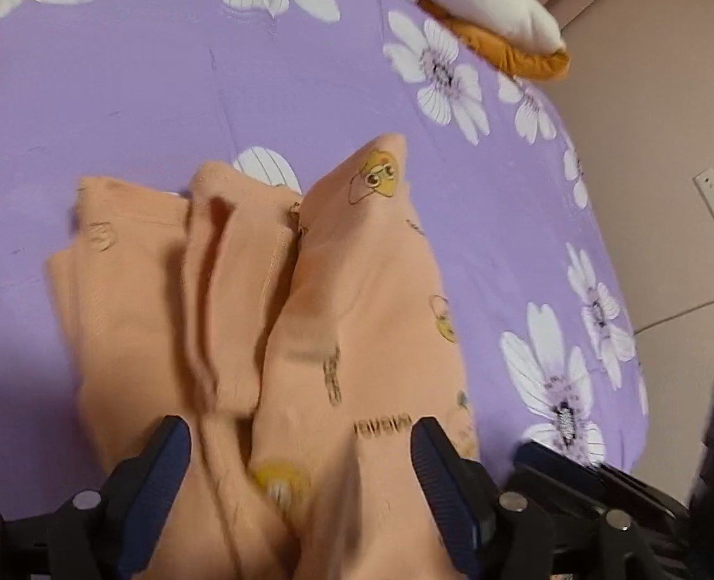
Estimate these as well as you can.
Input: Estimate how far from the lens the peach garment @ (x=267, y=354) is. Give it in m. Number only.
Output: 0.127
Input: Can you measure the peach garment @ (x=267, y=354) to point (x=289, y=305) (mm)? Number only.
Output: 19
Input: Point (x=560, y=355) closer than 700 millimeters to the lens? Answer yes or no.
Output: Yes.
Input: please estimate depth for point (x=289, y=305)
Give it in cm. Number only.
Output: 13.5
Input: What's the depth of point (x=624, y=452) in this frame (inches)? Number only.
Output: 17.2
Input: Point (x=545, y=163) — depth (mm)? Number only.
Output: 721
